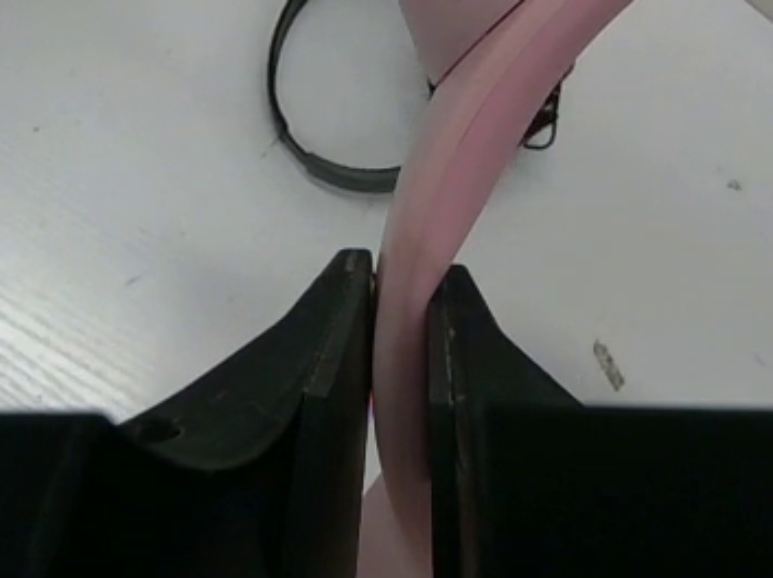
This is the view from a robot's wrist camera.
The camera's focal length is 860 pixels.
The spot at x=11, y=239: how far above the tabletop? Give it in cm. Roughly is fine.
Roughly 0 cm
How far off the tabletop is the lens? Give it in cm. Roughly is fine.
Roughly 45 cm
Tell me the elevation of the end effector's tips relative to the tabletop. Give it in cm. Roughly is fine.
Roughly 31 cm
